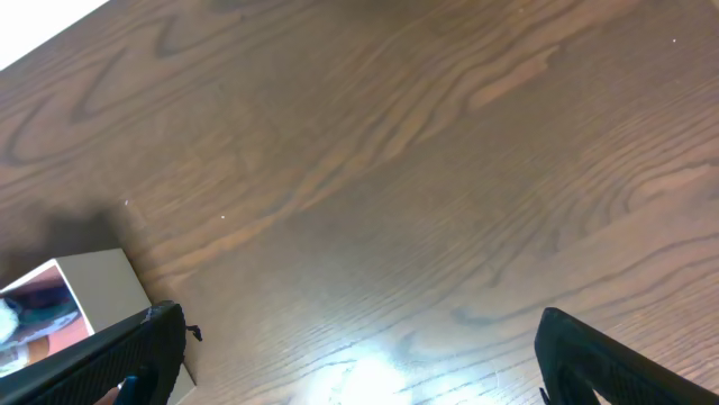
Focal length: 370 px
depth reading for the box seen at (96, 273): 383 mm.
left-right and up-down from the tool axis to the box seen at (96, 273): Left by 278 mm, down by 158 mm.
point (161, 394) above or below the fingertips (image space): Below.
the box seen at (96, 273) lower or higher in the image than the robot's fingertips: Higher.
